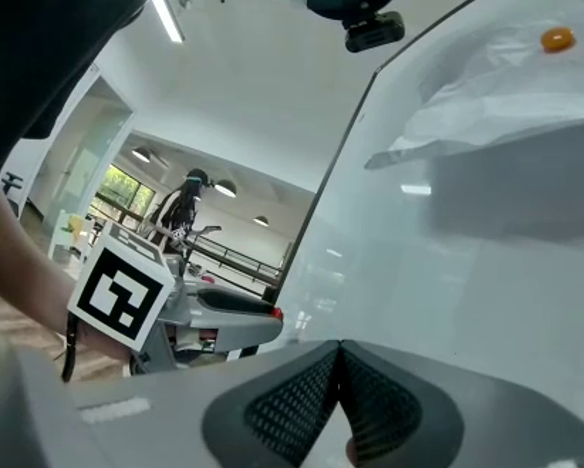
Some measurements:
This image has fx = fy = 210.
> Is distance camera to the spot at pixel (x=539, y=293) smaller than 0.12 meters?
Yes
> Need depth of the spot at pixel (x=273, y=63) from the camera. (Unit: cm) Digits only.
251.8
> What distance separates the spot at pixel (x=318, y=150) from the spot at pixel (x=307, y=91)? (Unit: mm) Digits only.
856
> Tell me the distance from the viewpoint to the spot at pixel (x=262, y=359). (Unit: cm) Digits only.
8.4
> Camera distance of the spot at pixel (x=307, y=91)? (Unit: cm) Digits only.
269.6
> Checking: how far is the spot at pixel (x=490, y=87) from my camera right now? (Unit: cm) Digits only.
10.4
